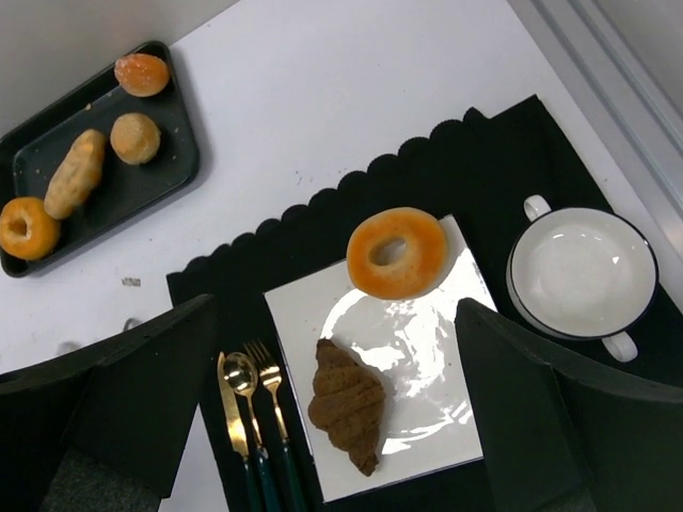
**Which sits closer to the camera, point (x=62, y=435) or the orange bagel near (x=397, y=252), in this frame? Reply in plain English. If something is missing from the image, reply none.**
The nearer one is point (x=62, y=435).

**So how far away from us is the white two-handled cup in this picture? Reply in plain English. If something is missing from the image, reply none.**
It's roughly 0.356 m from the lens.

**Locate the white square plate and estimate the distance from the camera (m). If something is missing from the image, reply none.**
(x=427, y=352), 0.394 m

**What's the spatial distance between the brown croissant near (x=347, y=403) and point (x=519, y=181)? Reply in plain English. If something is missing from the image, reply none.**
Somewhere around 0.263 m.

